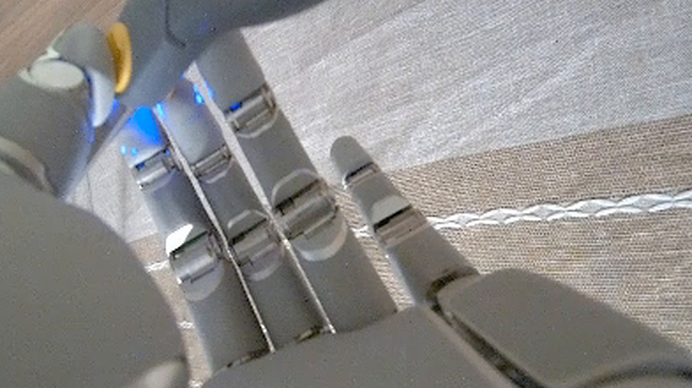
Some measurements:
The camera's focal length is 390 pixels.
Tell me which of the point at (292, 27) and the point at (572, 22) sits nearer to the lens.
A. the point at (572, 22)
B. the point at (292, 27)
A. the point at (572, 22)
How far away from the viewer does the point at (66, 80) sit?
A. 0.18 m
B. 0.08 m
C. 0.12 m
B. 0.08 m
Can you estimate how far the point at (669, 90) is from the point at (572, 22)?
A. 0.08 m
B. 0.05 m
A. 0.08 m
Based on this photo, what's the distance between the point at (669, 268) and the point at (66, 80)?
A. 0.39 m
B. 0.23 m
A. 0.39 m
